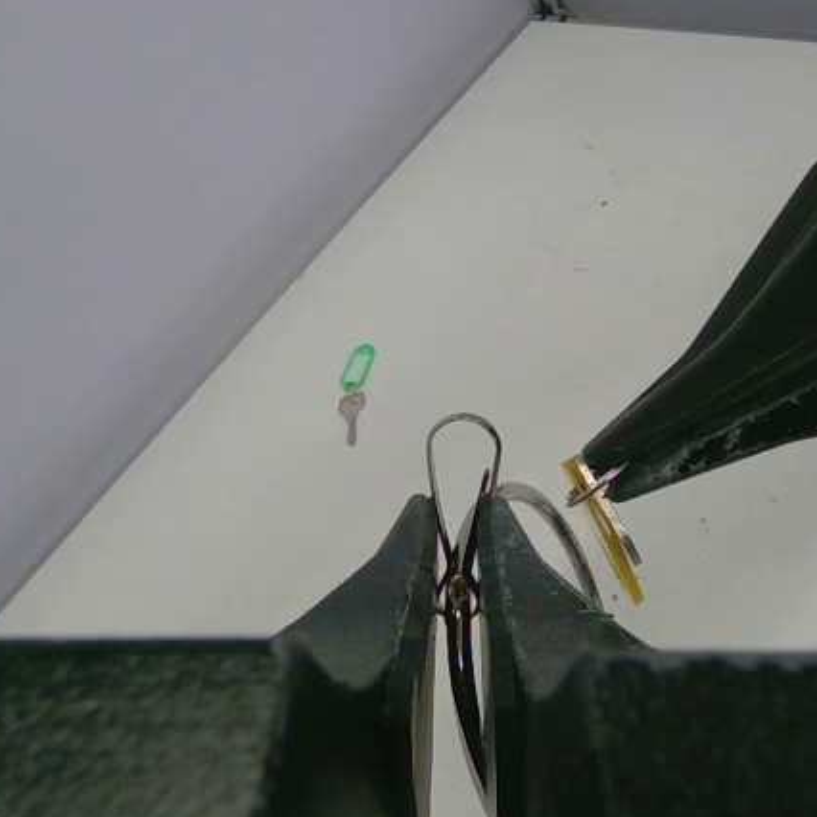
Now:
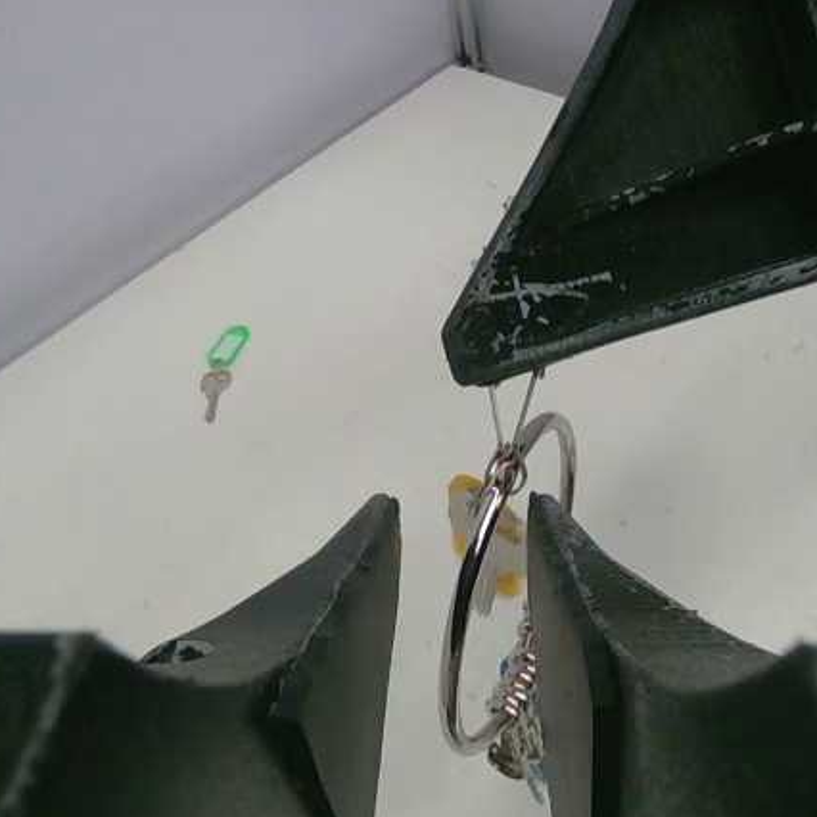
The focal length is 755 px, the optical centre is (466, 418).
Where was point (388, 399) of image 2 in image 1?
[514, 399]
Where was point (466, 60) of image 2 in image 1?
[547, 10]
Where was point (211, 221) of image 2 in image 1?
[326, 242]
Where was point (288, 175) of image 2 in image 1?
[389, 179]
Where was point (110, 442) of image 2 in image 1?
[269, 476]
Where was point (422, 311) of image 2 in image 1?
[534, 298]
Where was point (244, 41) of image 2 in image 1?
[323, 60]
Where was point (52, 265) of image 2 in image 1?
[194, 316]
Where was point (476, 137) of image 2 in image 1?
[568, 97]
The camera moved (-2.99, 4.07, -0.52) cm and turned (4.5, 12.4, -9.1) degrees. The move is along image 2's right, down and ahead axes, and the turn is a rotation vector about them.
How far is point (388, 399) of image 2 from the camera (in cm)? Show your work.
Match in image 1: (514, 399)
Lens distortion: small
Without the rotation = (514, 399) rotated by (-4.5, -12.4, 9.1) degrees = (348, 453)
Parallax in y = 453 - 399 = 54 px
Pixels from centre = 453 - 418 = 35 px
Depth = (focal length * move down - pixels from centre * move ahead) / parallax = (755 * 4.07 - 35 * (-0.52)) / 54 = (3072.85 - (-18.2)) / 54 = 3091.05 / 54 = 57.2 cm
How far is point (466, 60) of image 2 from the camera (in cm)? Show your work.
Match in image 1: (547, 10)
Lens distortion: small
Without the rotation = (547, 10) rotated by (-4.5, -12.4, 9.1) degrees = (440, 91)
Parallax in y = 91 - 60 = 31 px
Pixels from centre = 91 - 418 = -327 px
Depth = (focal length * move down - pixels from centre * move ahead) / parallax = (755 * 4.07 - (-327) * (-0.52)) / 31 = (3072.85 - 170.04) / 31 = 2902.81 / 31 = 93.6 cm
